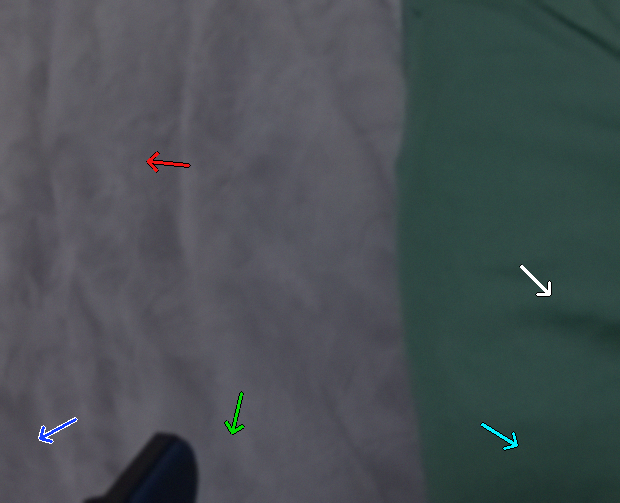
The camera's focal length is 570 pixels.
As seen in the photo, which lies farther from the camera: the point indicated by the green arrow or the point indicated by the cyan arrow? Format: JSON {"result": "point indicated by the green arrow"}
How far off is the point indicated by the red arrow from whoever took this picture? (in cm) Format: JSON {"result_cm": 33.3}
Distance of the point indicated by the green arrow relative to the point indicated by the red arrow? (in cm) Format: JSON {"result_cm": 16.6}
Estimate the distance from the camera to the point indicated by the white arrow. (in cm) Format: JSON {"result_cm": 22.4}
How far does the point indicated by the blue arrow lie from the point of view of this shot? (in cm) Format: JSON {"result_cm": 29.6}
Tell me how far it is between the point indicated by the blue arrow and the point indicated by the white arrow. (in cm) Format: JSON {"result_cm": 28.7}
